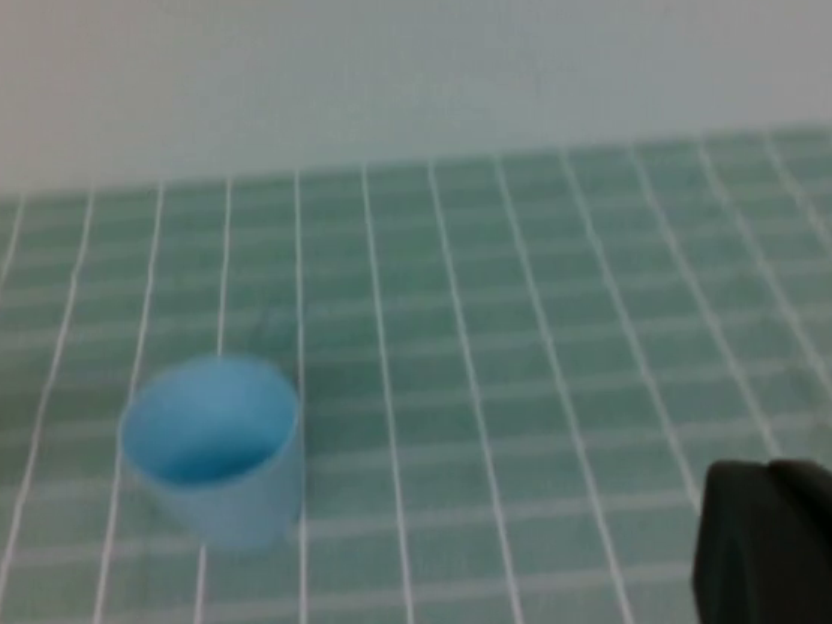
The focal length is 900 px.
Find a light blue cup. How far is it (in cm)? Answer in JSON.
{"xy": [210, 437], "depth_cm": 43.9}
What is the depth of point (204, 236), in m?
0.615
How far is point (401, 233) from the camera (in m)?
0.609
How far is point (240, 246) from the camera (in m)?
0.606
